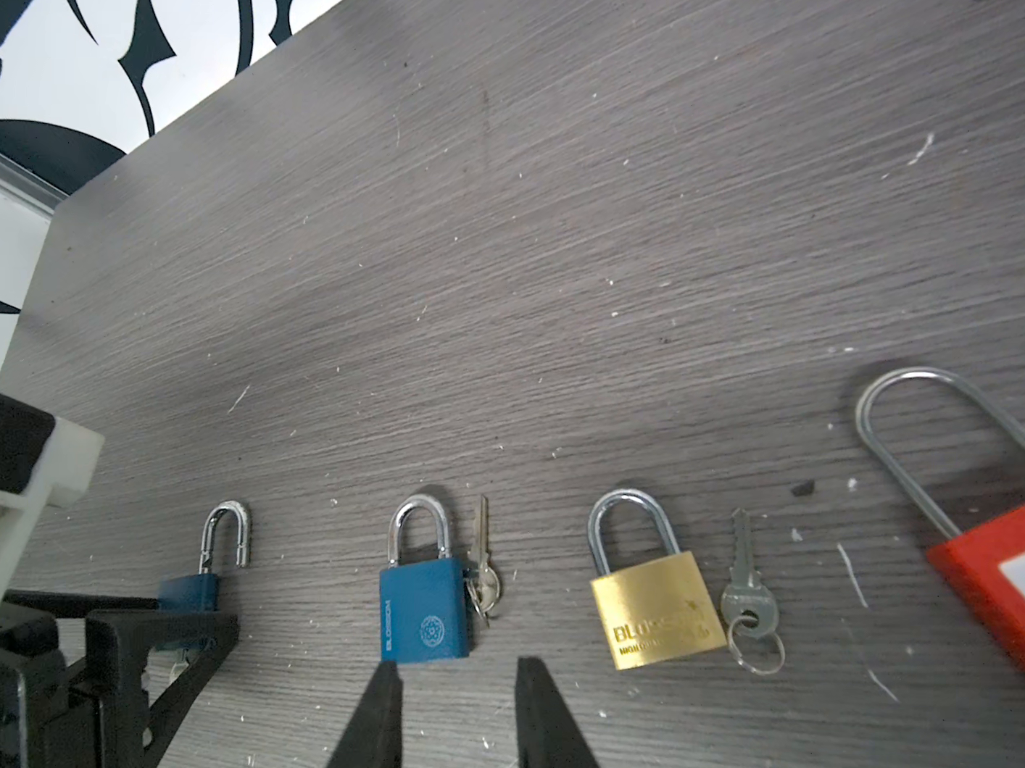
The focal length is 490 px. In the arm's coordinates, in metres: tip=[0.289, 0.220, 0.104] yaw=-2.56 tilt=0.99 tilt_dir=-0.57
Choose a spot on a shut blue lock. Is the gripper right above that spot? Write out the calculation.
Shut blue lock: at (425, 612)
Where the gripper would land: (601, 657)
Error right in the picture ≈ -0.063 m
Error up in the picture ≈ 0.014 m
Picture right, in the arm's axes = (cos(yaw), sin(yaw)) = (cos(-2.56), sin(-2.56)) = (-0.836, -0.549)
Picture up, in the arm's axes = (-sin(yaw), cos(yaw)) = (0.549, -0.836)
Move = error right × picture right + error up × picture up = -0.063 × (-0.836, -0.549) + 0.014 × (0.549, -0.836) = (0.060, 0.023) m
New position = tip + move = (0.289, 0.220) + (0.060, 0.023) = (0.349, 0.243) m
Distance to move = √(0.060² + 0.023²) = 0.064 m
Lined up (within 0.02 m)? 0.064 ≥ 0.02, so no
